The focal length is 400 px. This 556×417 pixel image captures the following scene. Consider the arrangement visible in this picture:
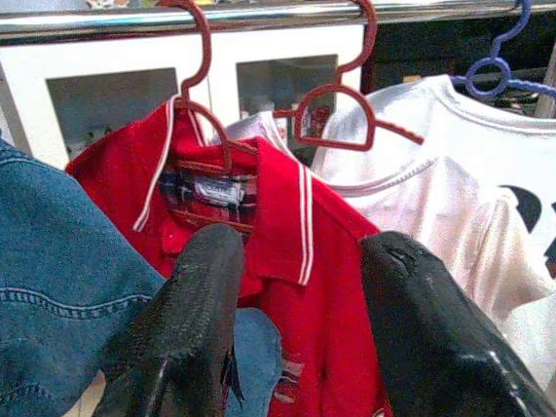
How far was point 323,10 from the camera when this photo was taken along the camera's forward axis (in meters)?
0.310

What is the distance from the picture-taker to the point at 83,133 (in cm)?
79.7

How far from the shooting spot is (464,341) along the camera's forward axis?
2.44 inches

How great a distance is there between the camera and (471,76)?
1.410 feet

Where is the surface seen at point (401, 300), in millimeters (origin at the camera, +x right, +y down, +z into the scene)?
(23, 17, 75)

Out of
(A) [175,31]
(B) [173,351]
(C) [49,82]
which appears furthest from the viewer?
(C) [49,82]

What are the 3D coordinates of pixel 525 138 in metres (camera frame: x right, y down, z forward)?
(0.272, -0.077, 0.441)

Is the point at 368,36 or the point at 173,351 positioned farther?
the point at 368,36

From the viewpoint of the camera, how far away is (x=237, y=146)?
0.351 meters

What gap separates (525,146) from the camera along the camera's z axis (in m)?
0.444

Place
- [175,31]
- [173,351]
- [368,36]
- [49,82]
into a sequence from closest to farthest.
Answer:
[173,351] → [175,31] → [368,36] → [49,82]

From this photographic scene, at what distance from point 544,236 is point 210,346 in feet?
1.763

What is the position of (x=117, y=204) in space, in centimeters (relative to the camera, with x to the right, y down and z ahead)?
(-15.8, -0.4, 38.7)

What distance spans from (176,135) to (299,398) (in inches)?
11.35

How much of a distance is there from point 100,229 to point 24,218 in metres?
0.039

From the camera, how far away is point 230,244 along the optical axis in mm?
90

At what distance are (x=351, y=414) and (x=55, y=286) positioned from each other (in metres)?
0.314

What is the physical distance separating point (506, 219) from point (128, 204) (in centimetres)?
35.5

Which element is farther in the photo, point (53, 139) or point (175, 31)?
point (53, 139)

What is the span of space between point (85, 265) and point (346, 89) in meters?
0.269

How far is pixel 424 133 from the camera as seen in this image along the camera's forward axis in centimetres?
46.7

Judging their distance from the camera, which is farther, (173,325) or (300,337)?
(300,337)

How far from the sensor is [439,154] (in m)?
0.371
